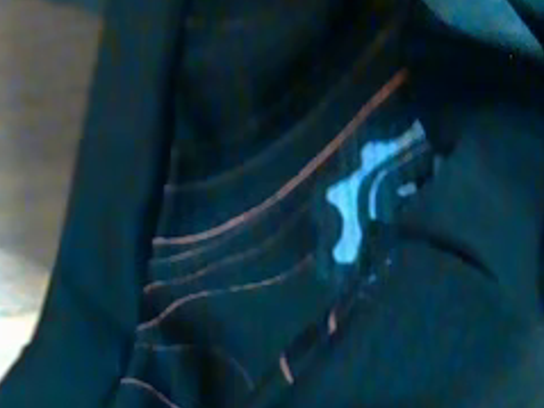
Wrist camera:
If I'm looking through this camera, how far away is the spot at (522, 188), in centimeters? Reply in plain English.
The depth of the spot at (522, 188) is 14.9 cm.
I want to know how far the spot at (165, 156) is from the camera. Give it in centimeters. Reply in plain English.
Relative to the camera, the spot at (165, 156) sits at a depth of 14.0 cm.
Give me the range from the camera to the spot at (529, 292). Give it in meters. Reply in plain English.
The estimated depth of the spot at (529, 292) from the camera is 0.148 m.
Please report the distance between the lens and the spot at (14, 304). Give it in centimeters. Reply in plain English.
The distance from the camera to the spot at (14, 304) is 14.4 cm.
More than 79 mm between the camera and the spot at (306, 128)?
yes
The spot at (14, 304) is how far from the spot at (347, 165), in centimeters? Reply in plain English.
From the spot at (347, 165) to the spot at (14, 304) it is 7.1 cm.
